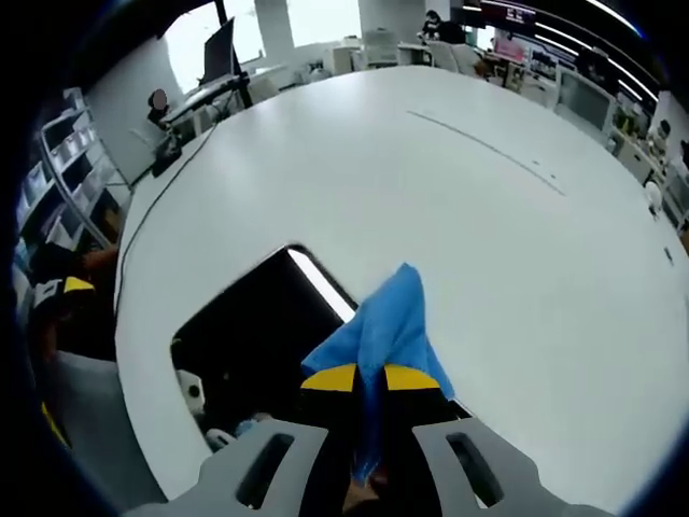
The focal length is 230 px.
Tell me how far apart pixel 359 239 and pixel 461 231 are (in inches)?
3.54

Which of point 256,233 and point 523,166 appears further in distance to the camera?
point 523,166

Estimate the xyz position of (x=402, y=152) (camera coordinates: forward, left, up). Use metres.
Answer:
(0.257, -0.053, 0.139)

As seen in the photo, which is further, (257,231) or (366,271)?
(257,231)

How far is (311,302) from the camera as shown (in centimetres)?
15.5

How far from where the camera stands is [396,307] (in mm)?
121

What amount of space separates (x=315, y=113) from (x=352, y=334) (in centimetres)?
41.8

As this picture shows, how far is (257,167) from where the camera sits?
27.4 cm

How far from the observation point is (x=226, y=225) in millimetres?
217

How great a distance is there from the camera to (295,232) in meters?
0.199

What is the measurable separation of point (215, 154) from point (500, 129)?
20.83 inches

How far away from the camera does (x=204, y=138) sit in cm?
41.8

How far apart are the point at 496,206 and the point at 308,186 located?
0.200 m

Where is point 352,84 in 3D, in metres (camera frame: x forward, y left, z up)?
(0.490, 0.019, 0.498)

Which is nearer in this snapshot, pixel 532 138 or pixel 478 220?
pixel 478 220

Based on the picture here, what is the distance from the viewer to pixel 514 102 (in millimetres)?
429

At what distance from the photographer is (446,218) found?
0.635 ft
